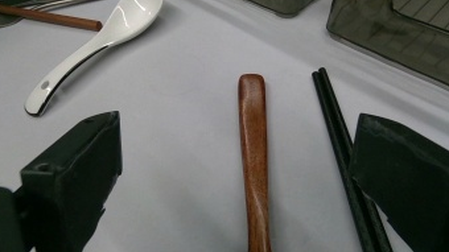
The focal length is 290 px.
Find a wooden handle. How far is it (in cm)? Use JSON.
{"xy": [251, 82], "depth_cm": 17.0}
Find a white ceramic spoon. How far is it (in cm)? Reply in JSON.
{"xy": [134, 15], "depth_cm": 22.1}
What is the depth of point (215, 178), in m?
0.141
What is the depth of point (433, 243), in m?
0.064
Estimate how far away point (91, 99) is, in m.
0.187
